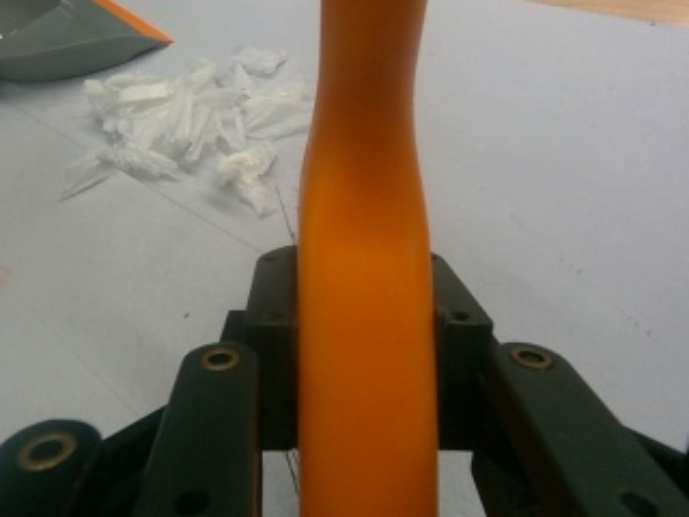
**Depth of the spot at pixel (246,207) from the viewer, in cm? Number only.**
25.3

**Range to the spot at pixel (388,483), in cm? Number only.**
6.8

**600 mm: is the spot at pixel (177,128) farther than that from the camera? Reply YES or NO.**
NO

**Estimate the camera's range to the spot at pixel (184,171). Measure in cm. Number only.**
27.5

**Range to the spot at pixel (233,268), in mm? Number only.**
228

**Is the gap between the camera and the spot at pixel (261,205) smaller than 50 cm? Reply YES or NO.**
YES

